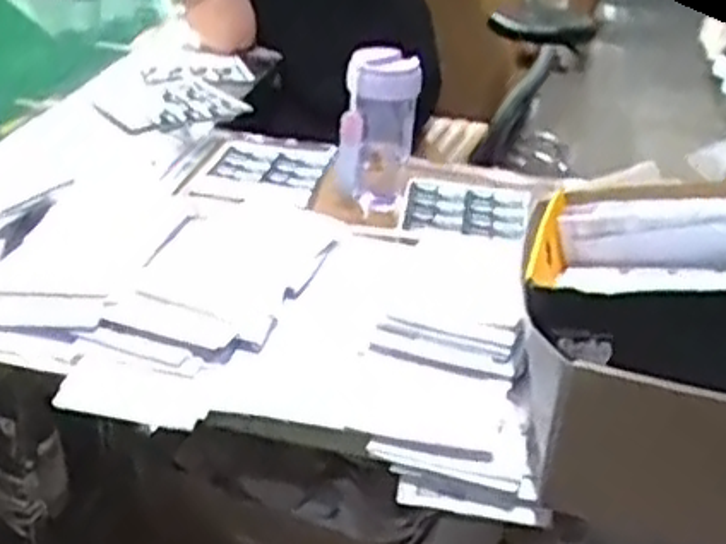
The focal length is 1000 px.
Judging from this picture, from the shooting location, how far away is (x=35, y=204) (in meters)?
1.087

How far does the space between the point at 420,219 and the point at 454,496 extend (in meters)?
0.460

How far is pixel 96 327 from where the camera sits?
34.58 inches

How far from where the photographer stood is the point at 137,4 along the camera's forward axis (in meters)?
2.050

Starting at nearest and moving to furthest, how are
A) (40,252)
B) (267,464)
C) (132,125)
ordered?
(40,252), (267,464), (132,125)

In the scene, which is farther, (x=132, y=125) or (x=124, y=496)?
(x=132, y=125)

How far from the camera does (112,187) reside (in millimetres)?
1150

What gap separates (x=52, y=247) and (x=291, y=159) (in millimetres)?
370

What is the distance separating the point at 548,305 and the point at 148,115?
770mm

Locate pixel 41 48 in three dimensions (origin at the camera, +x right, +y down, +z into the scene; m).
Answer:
(-0.533, -0.371, 1.634)

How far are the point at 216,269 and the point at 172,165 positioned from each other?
30.6 centimetres

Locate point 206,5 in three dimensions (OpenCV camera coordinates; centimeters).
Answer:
(-24.4, -41.4, 154.1)

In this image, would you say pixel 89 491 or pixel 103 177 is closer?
pixel 89 491

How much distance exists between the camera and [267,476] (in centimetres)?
110.1

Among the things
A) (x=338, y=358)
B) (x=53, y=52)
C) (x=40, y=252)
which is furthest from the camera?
(x=53, y=52)

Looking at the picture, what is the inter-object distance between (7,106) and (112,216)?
47.4cm

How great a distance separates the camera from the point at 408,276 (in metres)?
1.022

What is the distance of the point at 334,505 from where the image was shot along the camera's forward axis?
3.530 ft

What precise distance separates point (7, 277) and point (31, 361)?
4.95 inches

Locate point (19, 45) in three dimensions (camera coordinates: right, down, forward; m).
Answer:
(-0.573, -0.379, 1.641)

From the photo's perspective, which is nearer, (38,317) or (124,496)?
(38,317)

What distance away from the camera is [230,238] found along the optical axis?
1032 mm

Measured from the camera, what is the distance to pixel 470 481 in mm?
773
